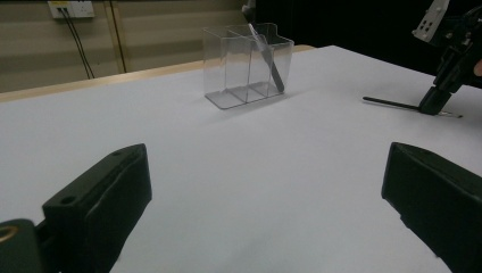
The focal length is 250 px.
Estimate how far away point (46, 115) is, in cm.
31.4
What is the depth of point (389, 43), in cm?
101.7
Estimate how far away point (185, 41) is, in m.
1.57
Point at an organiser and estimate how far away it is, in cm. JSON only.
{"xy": [248, 52], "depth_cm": 32.9}
